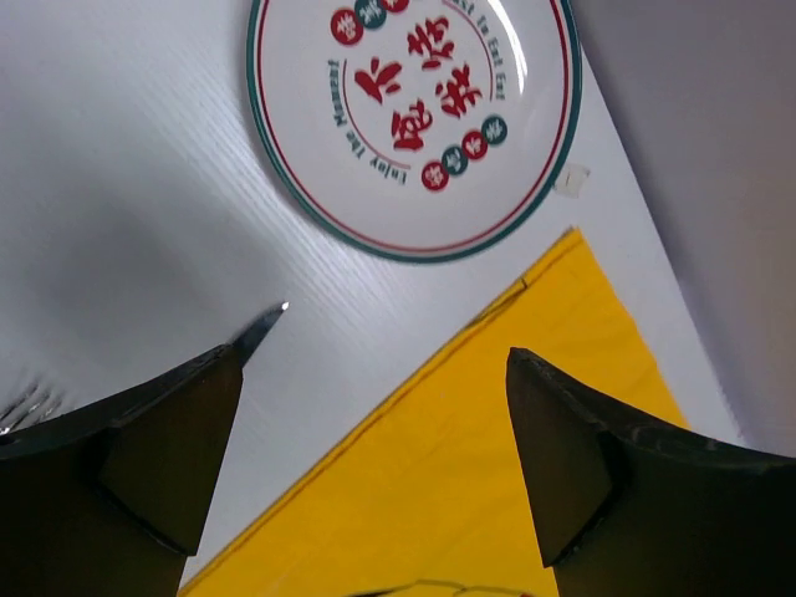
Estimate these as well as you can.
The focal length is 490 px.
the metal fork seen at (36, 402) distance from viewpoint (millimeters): 253
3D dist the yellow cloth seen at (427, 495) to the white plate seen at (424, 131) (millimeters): 251
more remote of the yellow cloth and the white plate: yellow cloth
